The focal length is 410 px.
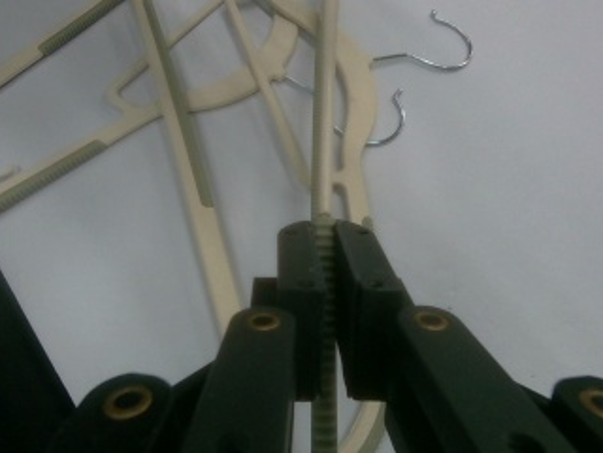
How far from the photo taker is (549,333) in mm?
202

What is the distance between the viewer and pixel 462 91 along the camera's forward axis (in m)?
0.261

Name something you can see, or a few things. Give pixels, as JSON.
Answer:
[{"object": "ribbed hanger bar", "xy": [323, 114]}]

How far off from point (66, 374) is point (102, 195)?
0.281 ft

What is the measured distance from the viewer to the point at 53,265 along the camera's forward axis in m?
0.185

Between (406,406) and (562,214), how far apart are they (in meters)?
0.210

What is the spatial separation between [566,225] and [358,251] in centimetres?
19.1

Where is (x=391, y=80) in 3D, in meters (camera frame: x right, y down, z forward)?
(0.056, -0.091, 0.258)

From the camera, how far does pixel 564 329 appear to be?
0.670ft

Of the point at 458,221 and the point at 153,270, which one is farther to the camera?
the point at 458,221

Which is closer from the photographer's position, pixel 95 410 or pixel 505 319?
pixel 95 410

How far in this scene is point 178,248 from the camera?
19.6 centimetres

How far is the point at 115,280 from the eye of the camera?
186mm

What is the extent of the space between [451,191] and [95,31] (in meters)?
0.233

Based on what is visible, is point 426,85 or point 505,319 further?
point 426,85

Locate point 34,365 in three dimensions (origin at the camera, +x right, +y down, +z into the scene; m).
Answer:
(-0.115, 0.060, 0.169)

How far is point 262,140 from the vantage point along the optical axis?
227 millimetres

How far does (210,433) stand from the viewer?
48 mm
